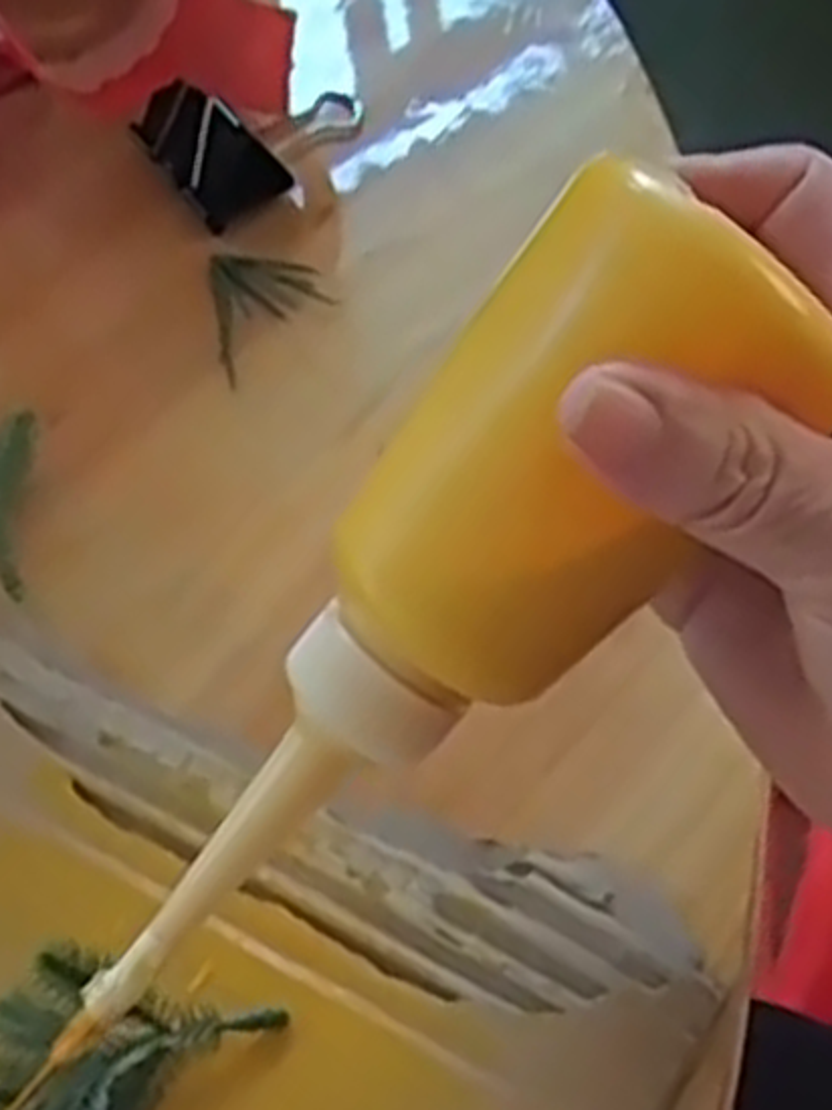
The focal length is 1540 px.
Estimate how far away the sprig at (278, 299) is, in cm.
41.7
